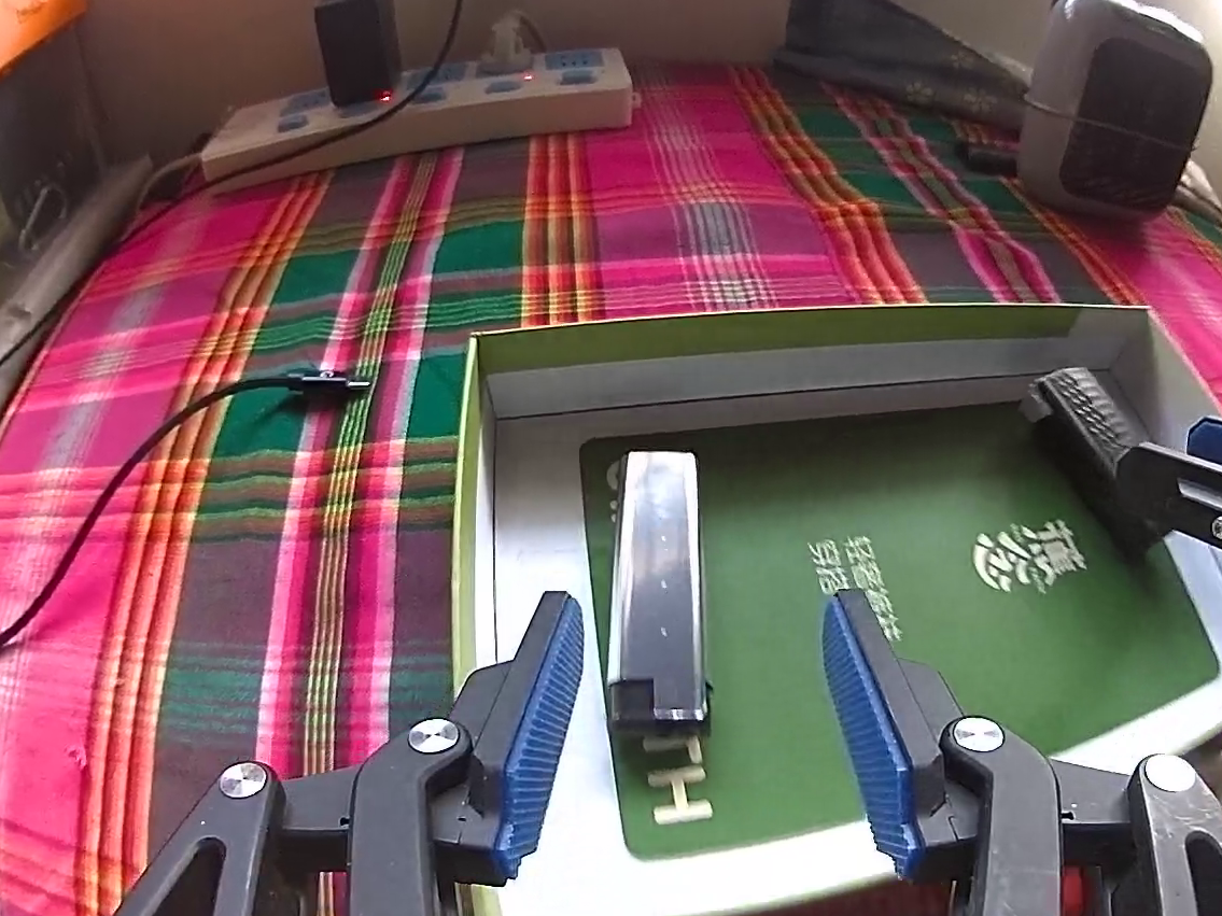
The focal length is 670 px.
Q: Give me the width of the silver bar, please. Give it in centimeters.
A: 2.1 centimetres
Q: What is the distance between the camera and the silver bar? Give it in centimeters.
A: 15.5 centimetres
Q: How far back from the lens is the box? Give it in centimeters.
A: 21.8 centimetres
